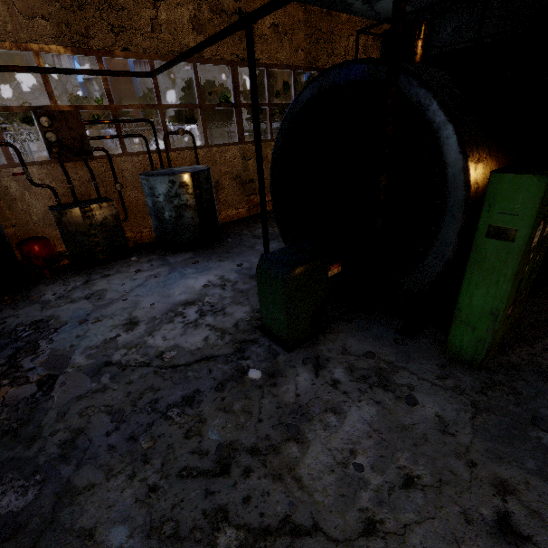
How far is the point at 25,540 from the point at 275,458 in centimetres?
224

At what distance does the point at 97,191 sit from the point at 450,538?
9.38 m

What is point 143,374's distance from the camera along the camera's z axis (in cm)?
411

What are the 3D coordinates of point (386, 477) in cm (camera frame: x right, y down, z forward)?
(106, 193, 271)

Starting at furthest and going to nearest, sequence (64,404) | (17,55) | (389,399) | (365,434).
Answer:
(17,55) > (64,404) > (389,399) > (365,434)

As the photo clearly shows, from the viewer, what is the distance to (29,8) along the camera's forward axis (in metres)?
6.38

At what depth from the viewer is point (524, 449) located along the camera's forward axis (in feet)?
9.41

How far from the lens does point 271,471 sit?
282cm

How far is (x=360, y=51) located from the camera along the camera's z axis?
1270 cm

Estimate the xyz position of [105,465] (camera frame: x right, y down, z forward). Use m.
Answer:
(-1.76, 2.00, 2.98)

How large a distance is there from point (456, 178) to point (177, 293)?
5284 mm

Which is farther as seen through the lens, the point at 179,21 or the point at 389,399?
the point at 179,21

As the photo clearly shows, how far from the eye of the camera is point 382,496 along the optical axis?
2580 millimetres

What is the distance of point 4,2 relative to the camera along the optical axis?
6139 mm

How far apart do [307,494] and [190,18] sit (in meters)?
11.3

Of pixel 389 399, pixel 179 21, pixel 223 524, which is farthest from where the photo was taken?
pixel 179 21

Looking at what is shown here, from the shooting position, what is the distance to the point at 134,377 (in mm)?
4075

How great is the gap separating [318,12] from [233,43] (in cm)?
408

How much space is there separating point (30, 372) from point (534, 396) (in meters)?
6.76

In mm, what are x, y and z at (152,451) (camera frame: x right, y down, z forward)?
(-1312, 1916, 3080)

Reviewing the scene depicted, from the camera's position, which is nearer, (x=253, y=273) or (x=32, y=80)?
(x=253, y=273)

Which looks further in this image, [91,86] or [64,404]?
[91,86]

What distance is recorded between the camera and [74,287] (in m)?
6.83
